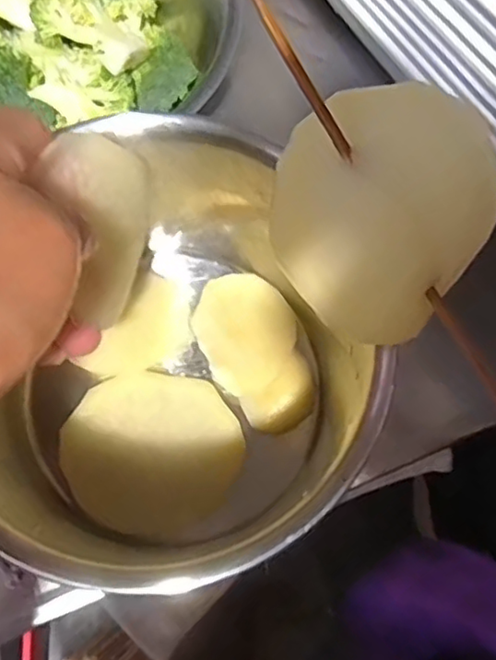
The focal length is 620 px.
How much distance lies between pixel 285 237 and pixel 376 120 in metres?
0.04

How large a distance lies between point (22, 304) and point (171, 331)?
0.16 metres

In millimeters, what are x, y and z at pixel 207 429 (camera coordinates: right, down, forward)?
(-19, 46, 291)

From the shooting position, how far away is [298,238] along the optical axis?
17.9cm

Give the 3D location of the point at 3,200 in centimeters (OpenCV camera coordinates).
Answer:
(-5.9, -3.1, 14.8)

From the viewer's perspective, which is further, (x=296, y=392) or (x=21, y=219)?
(x=296, y=392)

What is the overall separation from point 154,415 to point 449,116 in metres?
0.18

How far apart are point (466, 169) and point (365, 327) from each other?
58mm

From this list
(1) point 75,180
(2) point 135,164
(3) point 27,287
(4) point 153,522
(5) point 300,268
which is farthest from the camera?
(4) point 153,522

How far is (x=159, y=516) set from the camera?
10.85 inches

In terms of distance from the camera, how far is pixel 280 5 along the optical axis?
377mm

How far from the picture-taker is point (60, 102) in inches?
11.93

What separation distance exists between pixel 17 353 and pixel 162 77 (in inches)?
8.61

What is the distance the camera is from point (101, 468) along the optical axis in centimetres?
28.2

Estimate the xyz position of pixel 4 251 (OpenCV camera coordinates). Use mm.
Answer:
(-56, -18, 143)

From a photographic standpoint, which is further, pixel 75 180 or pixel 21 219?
pixel 75 180

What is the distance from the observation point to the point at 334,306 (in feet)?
0.60

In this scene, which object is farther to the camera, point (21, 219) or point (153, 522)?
point (153, 522)

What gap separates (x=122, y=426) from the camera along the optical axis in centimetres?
29.0

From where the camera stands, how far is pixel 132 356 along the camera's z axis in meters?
0.30

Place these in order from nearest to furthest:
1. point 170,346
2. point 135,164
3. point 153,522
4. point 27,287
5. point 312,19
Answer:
point 27,287
point 135,164
point 153,522
point 170,346
point 312,19

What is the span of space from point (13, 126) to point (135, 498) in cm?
17.1

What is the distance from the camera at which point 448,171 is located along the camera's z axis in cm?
18.9
